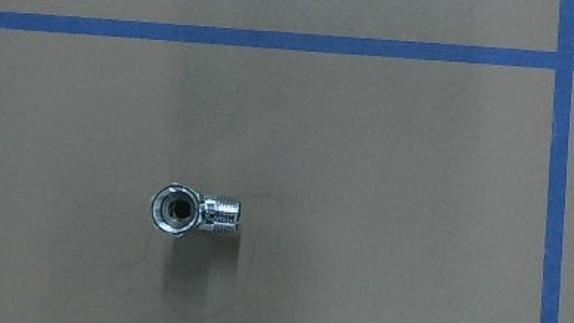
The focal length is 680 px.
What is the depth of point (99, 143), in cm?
39.1
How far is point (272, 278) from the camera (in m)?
0.386
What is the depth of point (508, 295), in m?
0.384
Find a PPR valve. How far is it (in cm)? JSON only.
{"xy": [180, 210], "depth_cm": 34.8}
